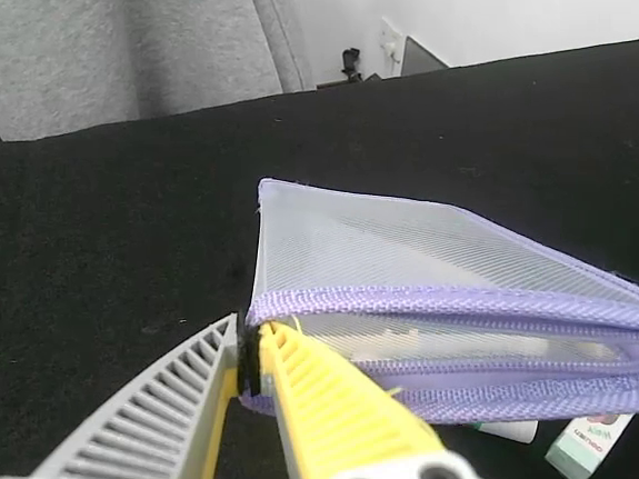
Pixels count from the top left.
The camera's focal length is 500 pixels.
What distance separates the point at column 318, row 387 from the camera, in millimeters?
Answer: 99 millimeters or so.
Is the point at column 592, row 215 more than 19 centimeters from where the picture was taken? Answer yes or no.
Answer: yes
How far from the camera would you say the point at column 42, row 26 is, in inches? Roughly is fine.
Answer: The camera is 16 inches from the point at column 42, row 26.
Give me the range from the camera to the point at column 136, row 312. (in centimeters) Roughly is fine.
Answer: About 28 centimeters.
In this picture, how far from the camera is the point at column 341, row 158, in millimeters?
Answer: The camera is 381 millimeters from the point at column 341, row 158.
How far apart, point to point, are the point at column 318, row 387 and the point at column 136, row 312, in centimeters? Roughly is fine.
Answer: I'd say 21 centimeters.
